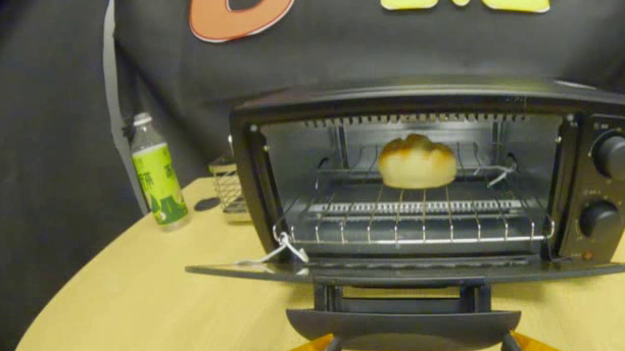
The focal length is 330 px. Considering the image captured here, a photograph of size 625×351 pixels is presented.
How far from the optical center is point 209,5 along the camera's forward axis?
677 mm

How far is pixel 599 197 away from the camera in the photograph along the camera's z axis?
0.179 m

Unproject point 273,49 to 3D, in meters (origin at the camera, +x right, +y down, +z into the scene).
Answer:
(-0.108, -0.315, 0.678)

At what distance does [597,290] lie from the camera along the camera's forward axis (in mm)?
194

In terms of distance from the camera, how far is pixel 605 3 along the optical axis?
410 mm

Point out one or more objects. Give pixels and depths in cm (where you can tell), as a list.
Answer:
- green-labelled bottle (156,174): 46.7 cm
- door handle (403,328): 12.9 cm
- toaster oven (438,171)

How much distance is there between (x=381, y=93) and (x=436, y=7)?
518 millimetres

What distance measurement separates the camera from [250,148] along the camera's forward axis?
273 millimetres

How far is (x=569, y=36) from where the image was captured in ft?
1.570

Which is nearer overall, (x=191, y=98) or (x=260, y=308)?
(x=260, y=308)

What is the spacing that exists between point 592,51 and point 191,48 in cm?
92.5

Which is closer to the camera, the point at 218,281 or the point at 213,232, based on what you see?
the point at 218,281

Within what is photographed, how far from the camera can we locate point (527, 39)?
0.518m

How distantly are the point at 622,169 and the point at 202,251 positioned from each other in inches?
18.04

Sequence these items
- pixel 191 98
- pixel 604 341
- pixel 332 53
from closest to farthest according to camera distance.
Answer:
pixel 604 341 → pixel 332 53 → pixel 191 98

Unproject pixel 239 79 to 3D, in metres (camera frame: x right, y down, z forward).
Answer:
(-0.182, -0.250, 0.715)

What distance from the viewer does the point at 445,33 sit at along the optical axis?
1.880 feet

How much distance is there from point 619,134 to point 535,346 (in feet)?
0.613
